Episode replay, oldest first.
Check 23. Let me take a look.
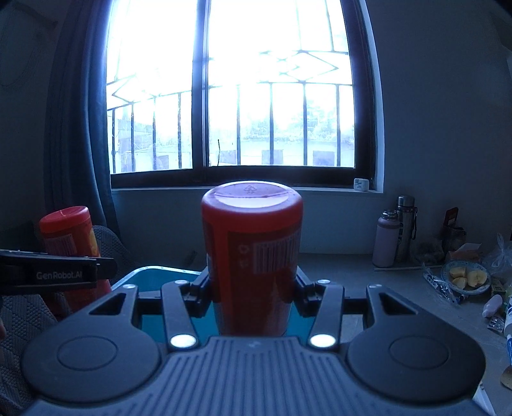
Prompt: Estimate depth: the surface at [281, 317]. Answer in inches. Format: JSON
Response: {"estimate_in": 4.1}

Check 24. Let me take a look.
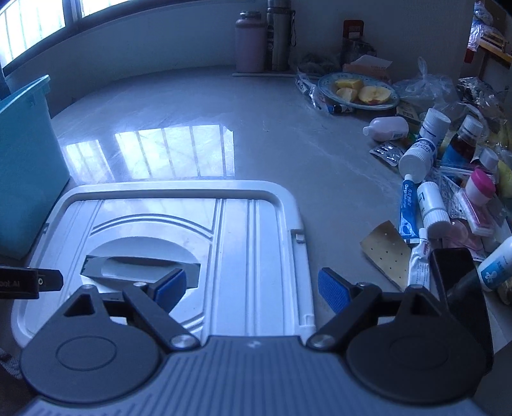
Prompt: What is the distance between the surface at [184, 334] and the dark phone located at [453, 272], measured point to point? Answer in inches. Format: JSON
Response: {"estimate_in": 11.4}

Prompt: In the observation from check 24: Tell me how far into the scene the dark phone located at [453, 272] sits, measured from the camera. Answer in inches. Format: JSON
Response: {"estimate_in": 7.8}

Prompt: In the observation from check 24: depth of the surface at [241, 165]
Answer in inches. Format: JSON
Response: {"estimate_in": 12.5}

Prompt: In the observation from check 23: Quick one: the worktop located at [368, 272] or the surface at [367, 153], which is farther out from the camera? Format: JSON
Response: {"estimate": "surface at [367, 153]"}

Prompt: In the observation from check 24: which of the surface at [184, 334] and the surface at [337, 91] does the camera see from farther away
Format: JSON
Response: {"estimate": "surface at [337, 91]"}

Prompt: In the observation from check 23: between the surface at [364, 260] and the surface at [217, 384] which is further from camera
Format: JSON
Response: {"estimate": "surface at [364, 260]"}

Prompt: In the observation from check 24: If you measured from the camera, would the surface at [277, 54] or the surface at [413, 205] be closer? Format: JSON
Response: {"estimate": "surface at [413, 205]"}

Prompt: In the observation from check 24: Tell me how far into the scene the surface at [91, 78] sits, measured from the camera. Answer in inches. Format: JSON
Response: {"estimate_in": 24.7}

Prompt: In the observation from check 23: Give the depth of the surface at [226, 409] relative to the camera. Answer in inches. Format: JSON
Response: {"estimate_in": 1.3}

